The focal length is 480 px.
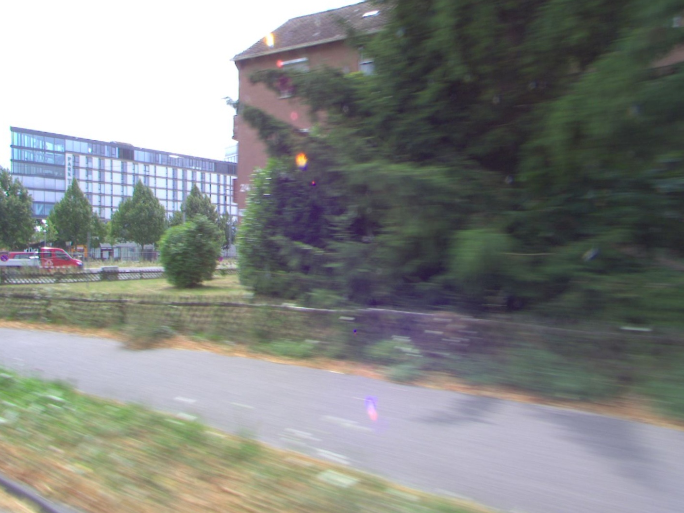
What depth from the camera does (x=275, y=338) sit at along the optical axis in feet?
22.6

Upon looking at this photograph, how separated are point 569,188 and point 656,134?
180 cm

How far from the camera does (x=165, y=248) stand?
54.7ft

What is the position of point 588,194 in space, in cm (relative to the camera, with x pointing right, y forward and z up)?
(358, 704, 87)

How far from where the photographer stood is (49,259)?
40.0 metres

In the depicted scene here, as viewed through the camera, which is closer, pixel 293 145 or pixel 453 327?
pixel 453 327

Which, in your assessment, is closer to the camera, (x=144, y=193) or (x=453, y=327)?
(x=453, y=327)

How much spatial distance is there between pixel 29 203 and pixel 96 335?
2566 inches

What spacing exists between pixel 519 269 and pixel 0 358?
24.4 feet

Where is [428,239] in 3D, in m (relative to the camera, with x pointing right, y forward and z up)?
(1.17, 6.44, 0.21)

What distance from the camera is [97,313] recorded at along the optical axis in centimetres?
890

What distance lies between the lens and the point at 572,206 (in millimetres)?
7588

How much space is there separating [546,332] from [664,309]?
1.54 m

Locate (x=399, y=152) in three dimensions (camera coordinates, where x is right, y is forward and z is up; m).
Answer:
(1.03, 8.52, 1.79)

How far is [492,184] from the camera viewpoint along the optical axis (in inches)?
313

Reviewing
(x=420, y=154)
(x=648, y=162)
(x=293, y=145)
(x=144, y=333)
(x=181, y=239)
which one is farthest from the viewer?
(x=181, y=239)

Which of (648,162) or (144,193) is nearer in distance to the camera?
(648,162)

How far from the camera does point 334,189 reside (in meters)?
8.85

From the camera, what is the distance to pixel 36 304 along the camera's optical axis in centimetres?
977

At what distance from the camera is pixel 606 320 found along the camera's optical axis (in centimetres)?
555

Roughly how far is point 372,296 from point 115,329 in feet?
15.2

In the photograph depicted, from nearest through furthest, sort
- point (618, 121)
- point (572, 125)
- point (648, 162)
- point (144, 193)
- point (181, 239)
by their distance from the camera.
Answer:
point (618, 121)
point (572, 125)
point (648, 162)
point (181, 239)
point (144, 193)

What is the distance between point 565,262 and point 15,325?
999 centimetres
